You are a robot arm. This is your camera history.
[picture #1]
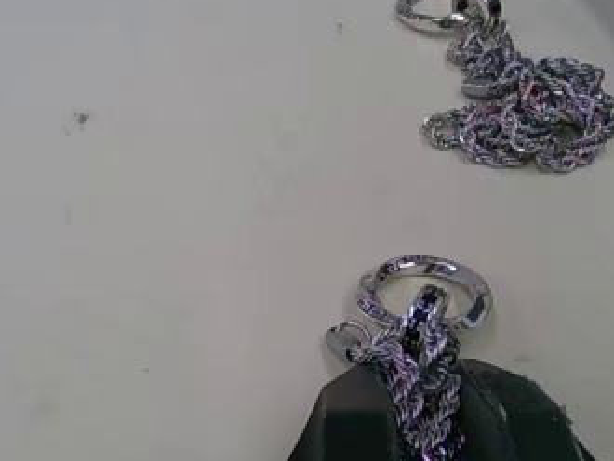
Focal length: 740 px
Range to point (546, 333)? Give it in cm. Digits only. 11.4
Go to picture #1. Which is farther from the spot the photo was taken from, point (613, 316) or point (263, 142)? point (263, 142)
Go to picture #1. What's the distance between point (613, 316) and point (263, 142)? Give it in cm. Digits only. 7.4
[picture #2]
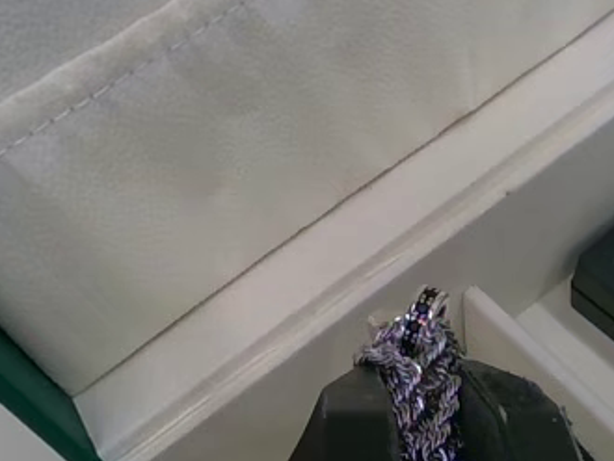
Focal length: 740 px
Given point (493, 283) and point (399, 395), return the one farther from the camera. point (493, 283)
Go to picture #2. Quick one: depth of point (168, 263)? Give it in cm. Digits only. 14.4
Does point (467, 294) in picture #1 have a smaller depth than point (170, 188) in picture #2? yes
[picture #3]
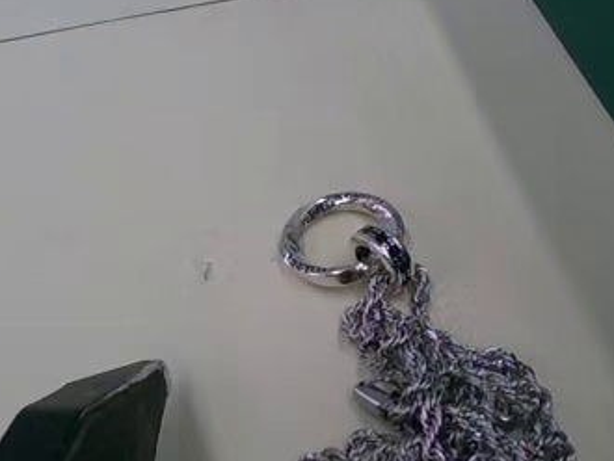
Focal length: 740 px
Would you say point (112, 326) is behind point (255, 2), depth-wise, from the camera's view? no
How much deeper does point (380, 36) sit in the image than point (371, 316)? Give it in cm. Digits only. 5.1
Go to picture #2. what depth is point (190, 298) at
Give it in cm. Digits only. 14.9
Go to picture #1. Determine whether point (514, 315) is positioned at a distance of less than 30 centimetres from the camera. yes
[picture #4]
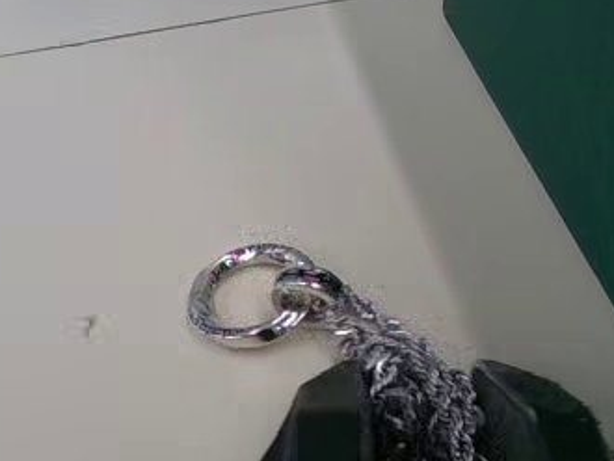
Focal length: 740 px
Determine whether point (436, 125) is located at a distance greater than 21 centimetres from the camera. no
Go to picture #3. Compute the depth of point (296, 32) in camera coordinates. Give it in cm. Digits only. 16.5
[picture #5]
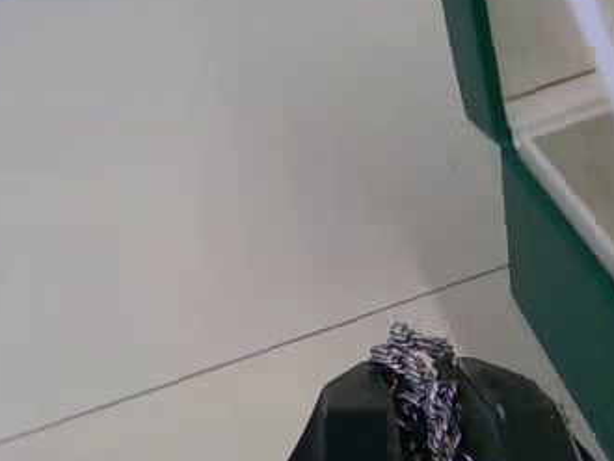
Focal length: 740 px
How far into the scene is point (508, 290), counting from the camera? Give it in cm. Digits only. 22.5
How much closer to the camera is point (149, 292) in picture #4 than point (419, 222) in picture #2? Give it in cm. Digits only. 3.1
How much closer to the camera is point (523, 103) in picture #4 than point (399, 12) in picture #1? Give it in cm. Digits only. 4.2
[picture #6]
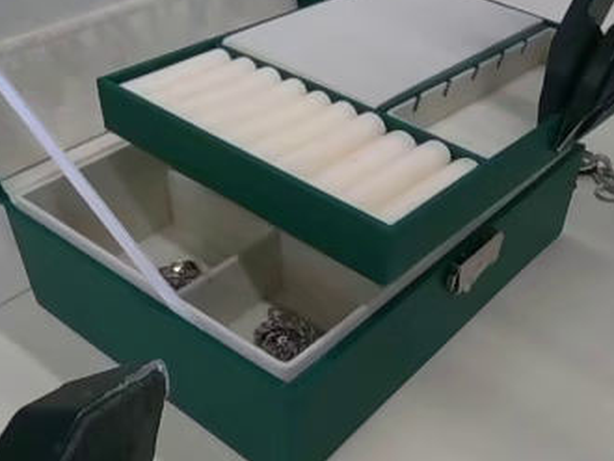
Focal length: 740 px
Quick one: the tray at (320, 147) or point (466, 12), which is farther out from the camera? point (466, 12)
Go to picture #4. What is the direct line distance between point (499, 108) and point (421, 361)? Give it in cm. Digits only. 6.7
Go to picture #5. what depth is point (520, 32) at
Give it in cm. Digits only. 19.5
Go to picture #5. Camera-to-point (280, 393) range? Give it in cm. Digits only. 22.5
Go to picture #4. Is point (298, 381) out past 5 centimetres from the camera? yes
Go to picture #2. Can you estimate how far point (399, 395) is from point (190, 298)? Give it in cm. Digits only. 7.2
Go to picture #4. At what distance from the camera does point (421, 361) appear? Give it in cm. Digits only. 9.3
